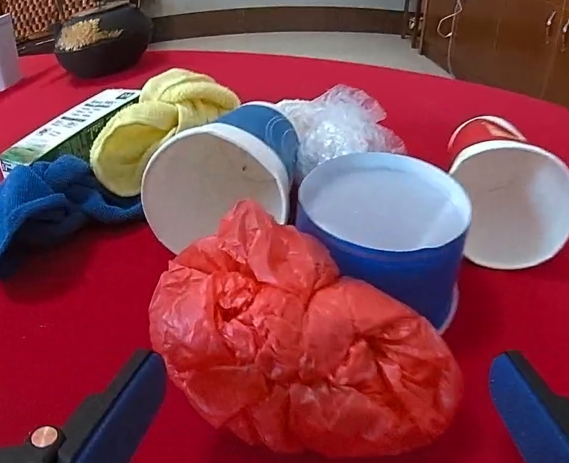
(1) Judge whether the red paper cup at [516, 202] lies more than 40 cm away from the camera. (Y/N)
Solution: N
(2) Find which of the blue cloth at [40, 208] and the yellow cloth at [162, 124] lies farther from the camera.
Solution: the yellow cloth
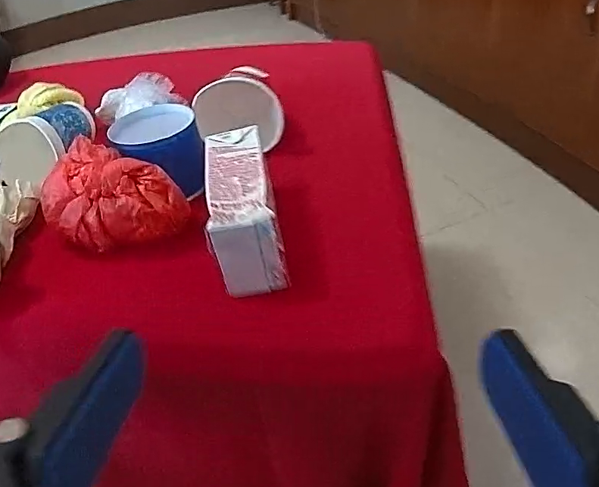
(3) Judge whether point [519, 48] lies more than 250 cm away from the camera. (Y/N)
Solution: N
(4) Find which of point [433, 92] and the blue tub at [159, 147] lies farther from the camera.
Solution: point [433, 92]
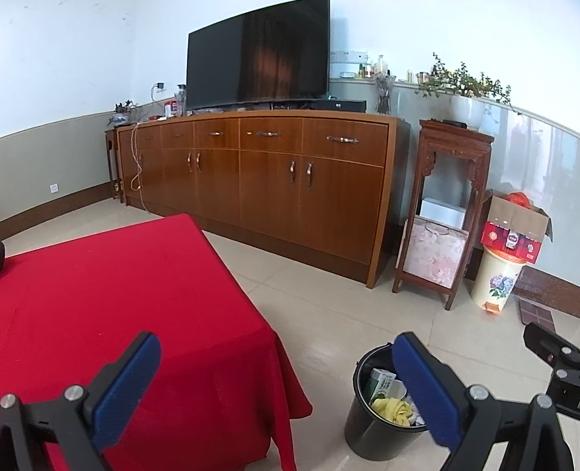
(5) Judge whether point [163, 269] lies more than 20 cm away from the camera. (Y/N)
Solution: Y
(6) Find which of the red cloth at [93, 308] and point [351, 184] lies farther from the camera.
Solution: point [351, 184]
